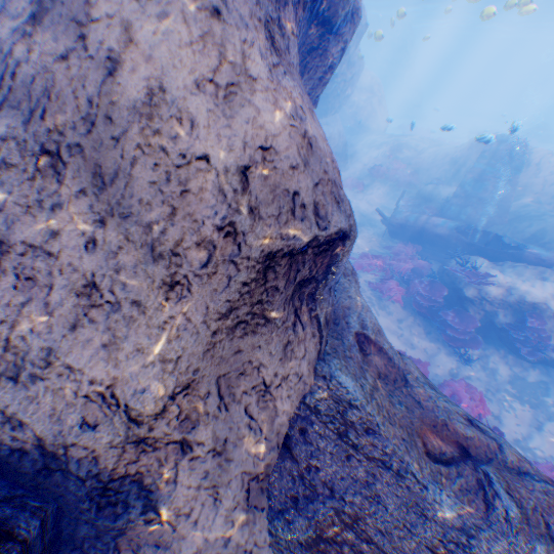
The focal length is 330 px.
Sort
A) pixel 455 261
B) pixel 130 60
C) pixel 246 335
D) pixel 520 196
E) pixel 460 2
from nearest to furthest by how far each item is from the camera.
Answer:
1. pixel 130 60
2. pixel 246 335
3. pixel 455 261
4. pixel 520 196
5. pixel 460 2

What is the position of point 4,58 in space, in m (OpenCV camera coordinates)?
(-2.20, -1.76, 2.63)

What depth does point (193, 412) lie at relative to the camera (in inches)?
124

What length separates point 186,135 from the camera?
271cm

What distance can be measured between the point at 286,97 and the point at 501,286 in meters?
11.1

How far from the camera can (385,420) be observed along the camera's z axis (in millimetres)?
3633

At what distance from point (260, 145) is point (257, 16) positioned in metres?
1.35

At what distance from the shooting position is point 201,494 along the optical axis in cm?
322

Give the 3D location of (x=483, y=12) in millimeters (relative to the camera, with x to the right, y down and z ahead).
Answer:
(9581, -12246, 15369)

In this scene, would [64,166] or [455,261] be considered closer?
[64,166]

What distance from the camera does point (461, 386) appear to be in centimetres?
935

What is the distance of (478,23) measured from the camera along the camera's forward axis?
51061mm

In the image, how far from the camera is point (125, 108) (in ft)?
8.49

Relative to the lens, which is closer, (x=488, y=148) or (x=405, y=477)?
(x=405, y=477)

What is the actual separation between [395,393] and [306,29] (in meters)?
5.74

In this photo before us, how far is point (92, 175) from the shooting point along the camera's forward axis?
2692 millimetres

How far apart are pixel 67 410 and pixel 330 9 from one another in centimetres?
725

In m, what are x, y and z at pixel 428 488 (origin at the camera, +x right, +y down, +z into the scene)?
(1.52, 2.13, 3.29)

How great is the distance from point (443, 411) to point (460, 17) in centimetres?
6241

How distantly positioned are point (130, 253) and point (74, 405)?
1.41 metres

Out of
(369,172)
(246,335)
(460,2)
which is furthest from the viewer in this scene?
(460,2)

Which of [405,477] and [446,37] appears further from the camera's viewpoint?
[446,37]

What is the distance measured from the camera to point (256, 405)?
3.41 metres
